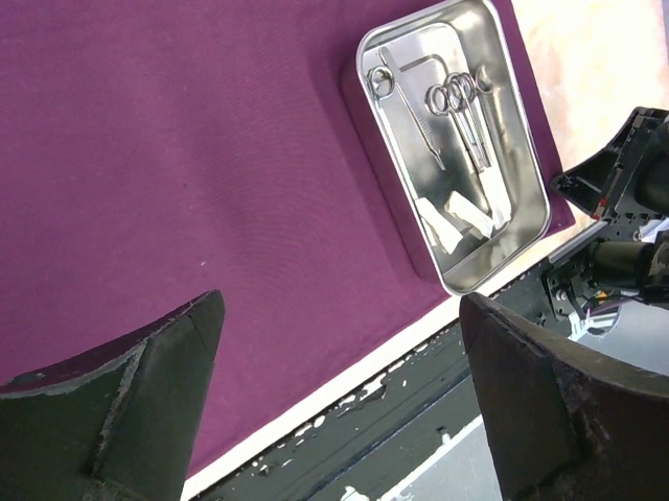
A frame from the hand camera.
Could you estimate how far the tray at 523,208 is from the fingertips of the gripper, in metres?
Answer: 0.360
